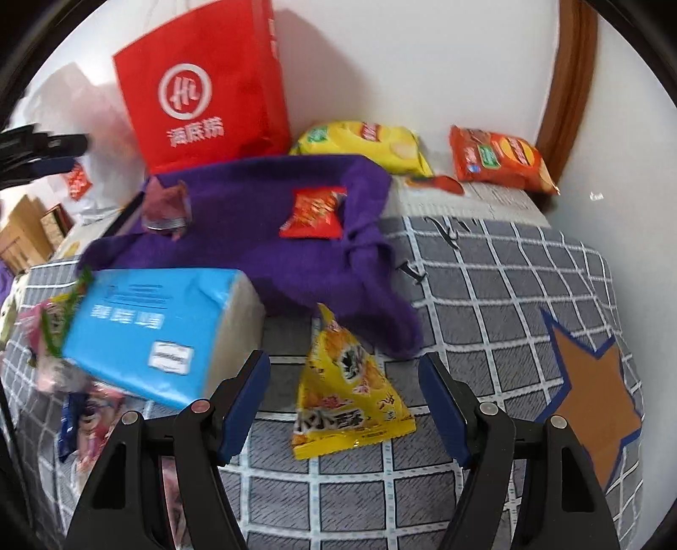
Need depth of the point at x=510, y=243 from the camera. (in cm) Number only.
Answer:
23.1
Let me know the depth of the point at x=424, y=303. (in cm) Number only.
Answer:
18.6
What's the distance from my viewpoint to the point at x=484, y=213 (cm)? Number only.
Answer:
27.4
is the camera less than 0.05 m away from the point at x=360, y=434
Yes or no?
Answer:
No.
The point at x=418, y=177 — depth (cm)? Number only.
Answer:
32.0
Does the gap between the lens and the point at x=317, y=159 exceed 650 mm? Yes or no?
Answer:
No.
